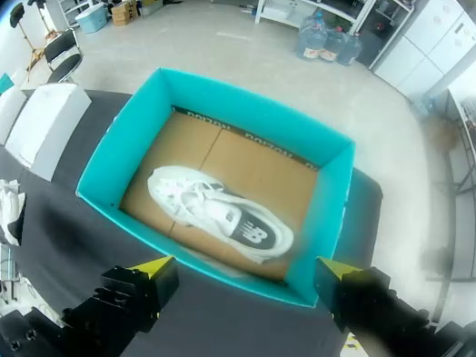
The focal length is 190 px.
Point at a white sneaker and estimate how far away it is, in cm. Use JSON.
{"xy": [191, 196], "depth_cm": 30.9}
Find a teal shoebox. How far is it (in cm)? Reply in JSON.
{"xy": [287, 129], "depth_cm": 35.1}
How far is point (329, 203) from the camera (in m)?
0.322
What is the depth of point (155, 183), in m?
0.332
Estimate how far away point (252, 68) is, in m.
1.509
